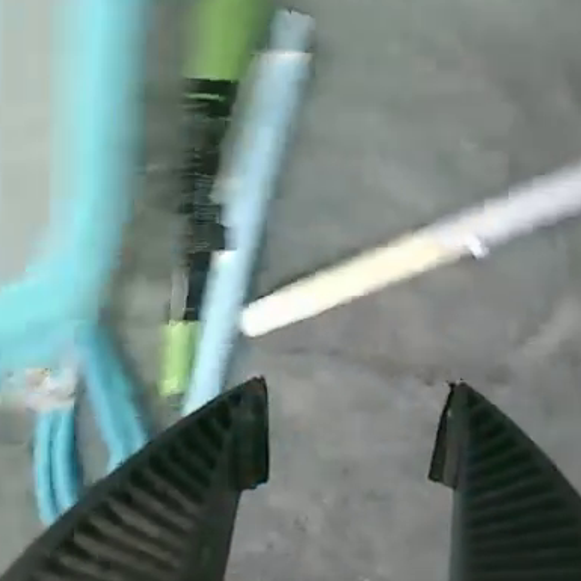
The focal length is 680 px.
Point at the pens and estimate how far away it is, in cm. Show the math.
Pixel: (242, 219)
Endpoints: (222, 208), (266, 220)
Size in the image = sqrt((266 - 222)^2 + (220 - 208)^2) = 46 px
Actual size: about 1.4 cm
Distance from the camera = focal length * actual size / size in the image = 680 * 1.4 / 46 = 20.7 cm
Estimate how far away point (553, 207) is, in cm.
21.2
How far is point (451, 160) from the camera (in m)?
0.21
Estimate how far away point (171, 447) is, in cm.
10.9
